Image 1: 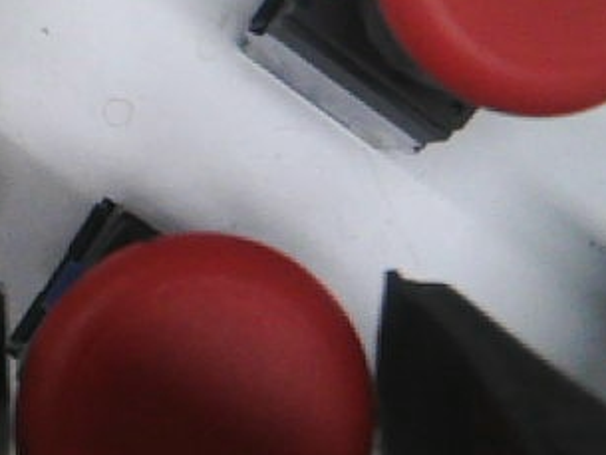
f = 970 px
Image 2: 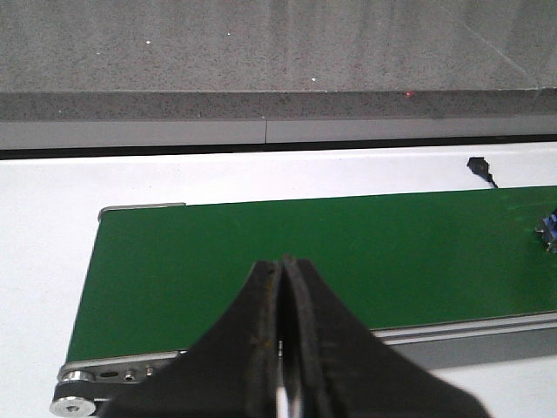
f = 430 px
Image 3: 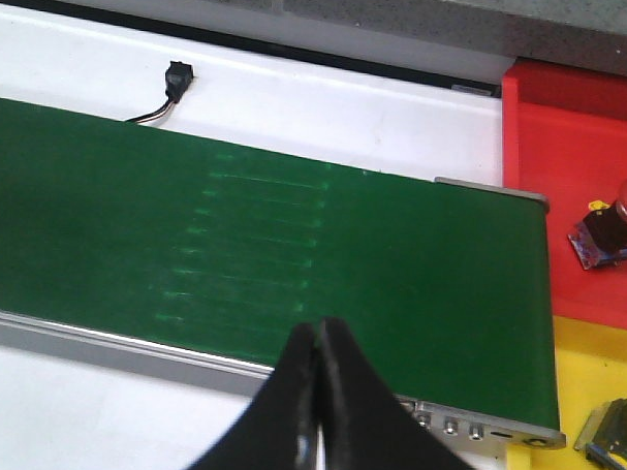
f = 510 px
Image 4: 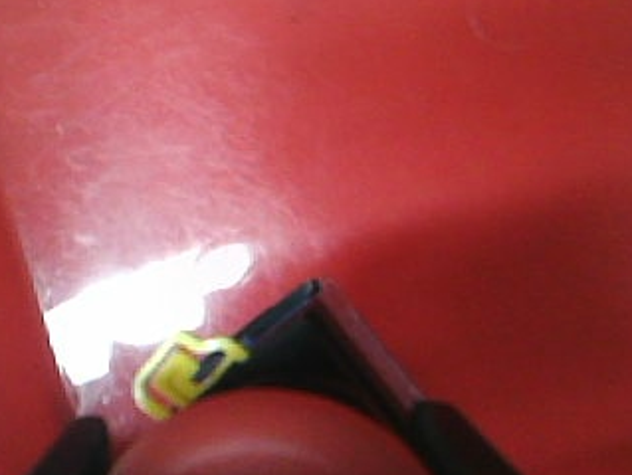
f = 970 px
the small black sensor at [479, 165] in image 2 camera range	59cm
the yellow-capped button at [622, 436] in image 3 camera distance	30cm
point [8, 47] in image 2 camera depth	59cm
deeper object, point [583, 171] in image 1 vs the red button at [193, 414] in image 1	Point [583, 171] in image 1
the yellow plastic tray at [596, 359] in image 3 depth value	36cm
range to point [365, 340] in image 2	8cm
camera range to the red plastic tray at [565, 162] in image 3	45cm
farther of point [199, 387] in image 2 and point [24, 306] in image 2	Point [24, 306] in image 2
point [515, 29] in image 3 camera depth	42cm
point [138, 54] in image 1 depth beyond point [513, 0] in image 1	6cm
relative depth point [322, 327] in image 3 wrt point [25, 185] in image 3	-22cm
